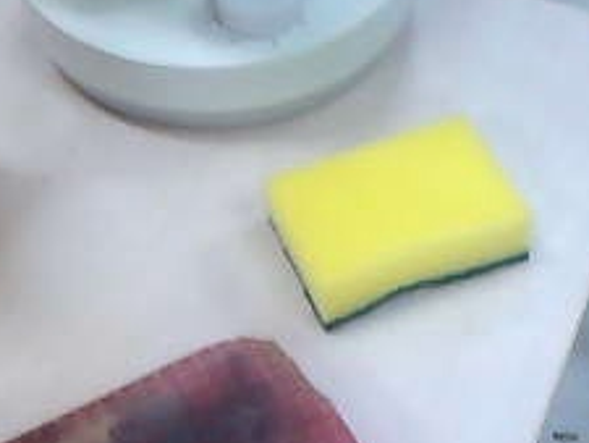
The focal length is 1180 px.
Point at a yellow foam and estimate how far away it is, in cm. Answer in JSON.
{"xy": [386, 218], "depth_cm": 51.5}
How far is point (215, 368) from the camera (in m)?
0.46
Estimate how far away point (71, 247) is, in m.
0.54
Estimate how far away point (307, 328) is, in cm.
51.4
